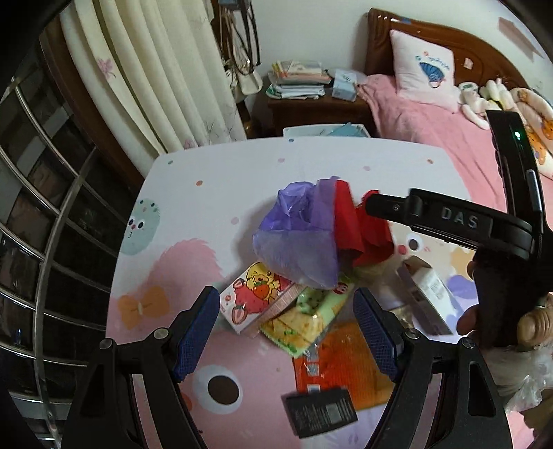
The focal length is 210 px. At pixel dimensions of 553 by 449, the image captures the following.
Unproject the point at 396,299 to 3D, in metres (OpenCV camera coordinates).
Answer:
(0.142, 0.079, 0.223)

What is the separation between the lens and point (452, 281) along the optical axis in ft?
0.722

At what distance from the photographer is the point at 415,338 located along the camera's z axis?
0.066 metres

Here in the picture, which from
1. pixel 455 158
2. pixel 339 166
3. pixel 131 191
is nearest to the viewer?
pixel 339 166

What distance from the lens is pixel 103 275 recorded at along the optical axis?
1.823 ft

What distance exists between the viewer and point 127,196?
682 mm

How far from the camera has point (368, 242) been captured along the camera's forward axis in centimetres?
21.2

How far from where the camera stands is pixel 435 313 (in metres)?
0.187

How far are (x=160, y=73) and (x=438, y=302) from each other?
722mm

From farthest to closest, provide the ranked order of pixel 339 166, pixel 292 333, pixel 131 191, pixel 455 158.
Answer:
pixel 131 191, pixel 455 158, pixel 339 166, pixel 292 333

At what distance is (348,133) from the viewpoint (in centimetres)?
88.2

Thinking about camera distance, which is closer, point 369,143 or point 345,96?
point 369,143

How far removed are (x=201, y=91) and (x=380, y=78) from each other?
84.9 centimetres

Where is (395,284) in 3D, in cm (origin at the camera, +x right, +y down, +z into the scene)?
(14.4, 6.2, 23.2)

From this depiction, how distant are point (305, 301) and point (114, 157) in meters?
0.787

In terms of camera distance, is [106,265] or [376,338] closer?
[376,338]

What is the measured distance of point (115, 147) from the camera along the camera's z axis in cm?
52.2

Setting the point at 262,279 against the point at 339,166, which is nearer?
the point at 262,279

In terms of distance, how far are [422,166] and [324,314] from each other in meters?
0.313

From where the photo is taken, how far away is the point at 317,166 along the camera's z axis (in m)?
0.325

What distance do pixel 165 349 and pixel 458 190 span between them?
0.449 metres

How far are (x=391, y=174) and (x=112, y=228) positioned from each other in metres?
0.862

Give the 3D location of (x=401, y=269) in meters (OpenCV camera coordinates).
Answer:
(0.151, 0.043, 0.232)
